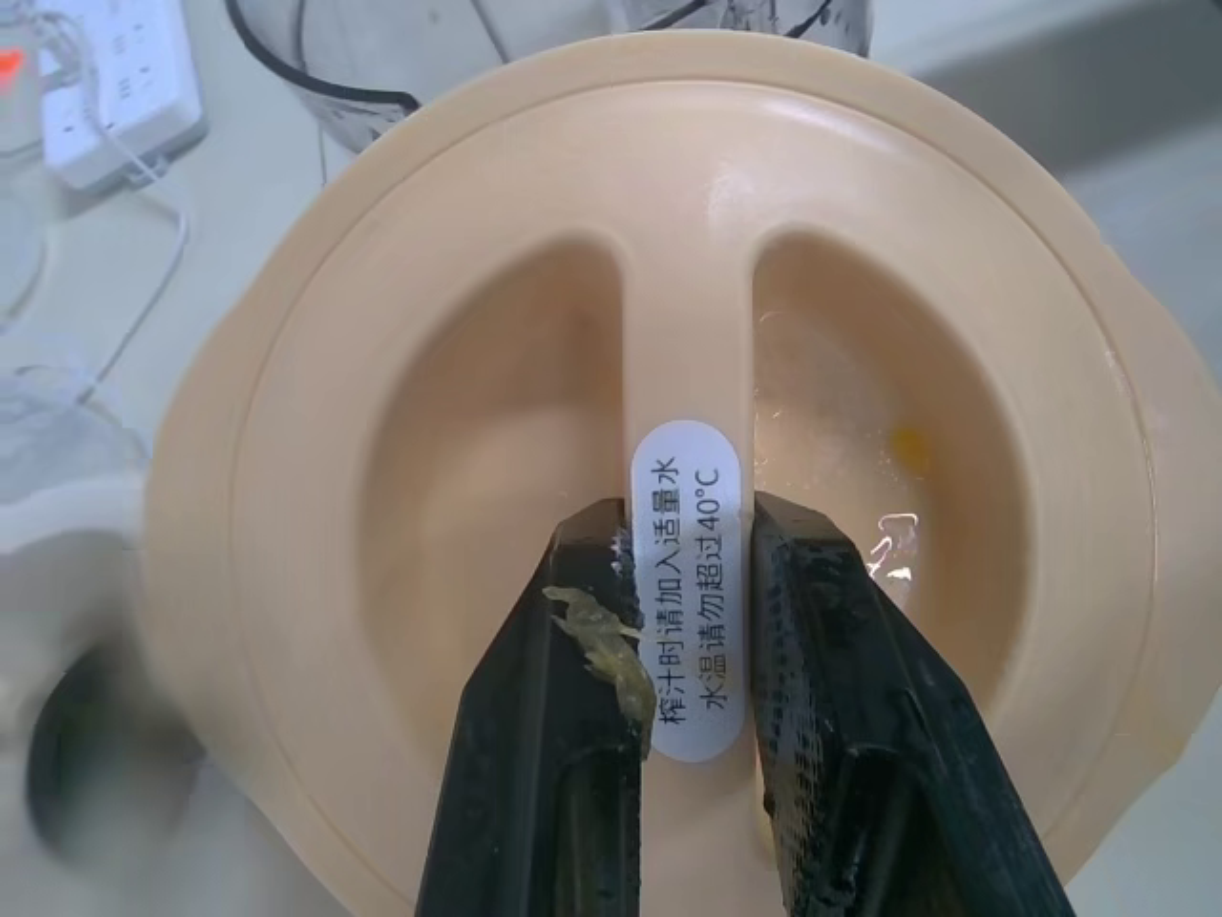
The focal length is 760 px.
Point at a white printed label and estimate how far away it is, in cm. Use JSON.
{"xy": [684, 467], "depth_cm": 9.2}
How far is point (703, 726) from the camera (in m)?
0.09
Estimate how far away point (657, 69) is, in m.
0.10
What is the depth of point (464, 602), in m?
0.11
